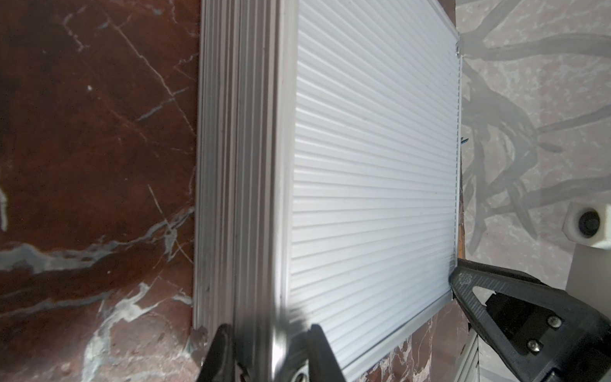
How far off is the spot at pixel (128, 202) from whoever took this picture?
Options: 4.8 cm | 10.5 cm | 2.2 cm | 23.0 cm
10.5 cm
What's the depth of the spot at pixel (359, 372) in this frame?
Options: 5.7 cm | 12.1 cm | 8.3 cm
12.1 cm
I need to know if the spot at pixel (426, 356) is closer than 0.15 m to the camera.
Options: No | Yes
No
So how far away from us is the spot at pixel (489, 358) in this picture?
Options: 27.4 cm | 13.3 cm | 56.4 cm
56.4 cm
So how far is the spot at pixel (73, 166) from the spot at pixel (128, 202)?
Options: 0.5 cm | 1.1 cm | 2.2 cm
2.2 cm
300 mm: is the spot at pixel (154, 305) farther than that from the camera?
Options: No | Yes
No
